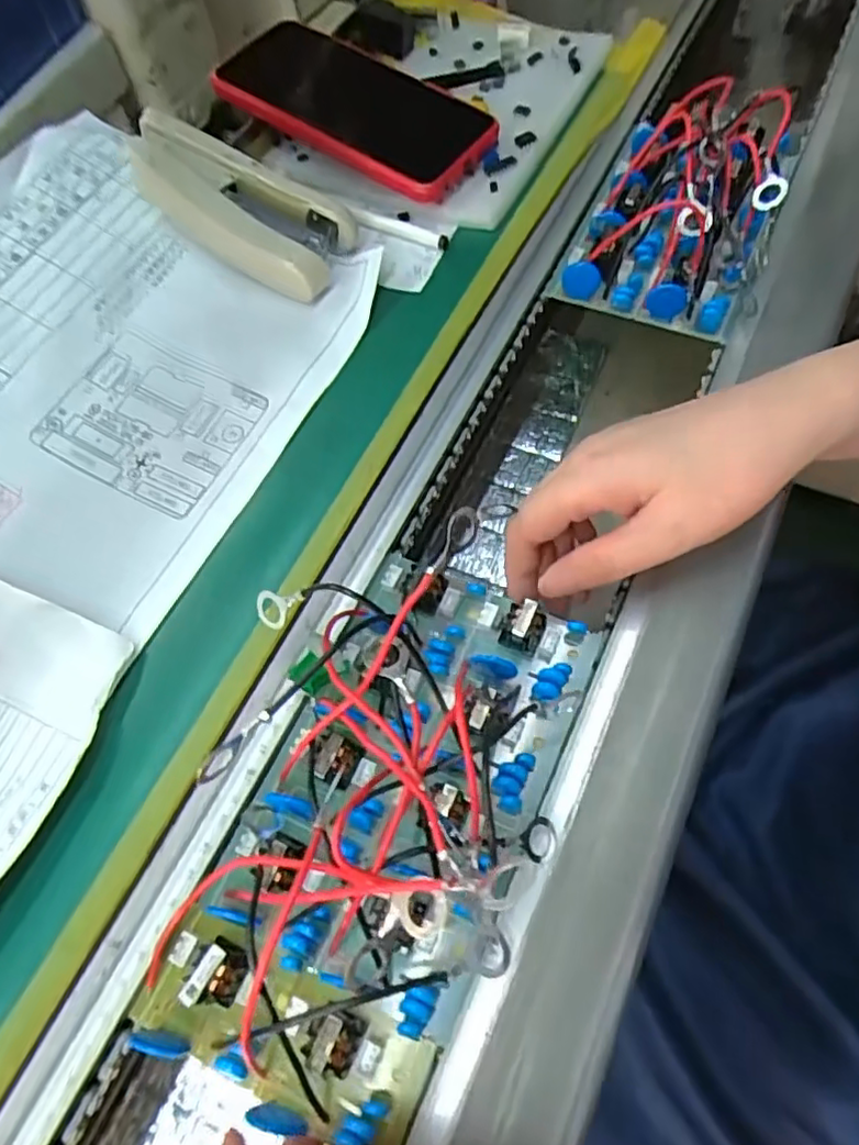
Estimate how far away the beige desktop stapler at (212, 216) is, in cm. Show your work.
Edge pixels: (135, 139), (349, 252)
Actual span ≈ 12.8 cm
Span in pixels = √((349 - 135)² + (252 - 139)²) = 242 px
Focal length ≈ 680 px
Distance = focal length · actual span / span in pixels = 680 · 12.8 / 242 = 36.0 cm
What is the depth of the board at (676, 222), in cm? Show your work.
Edge pixels: (732, 78), (615, 313)
Actual span ≈ 13.7 cm
Span in pixels = √((732 - 615)² + (313 - 78)²) = 263 px
Distance = focal length · actual span / span in pixels = 680 · 13.7 / 263 = 35.4 cm
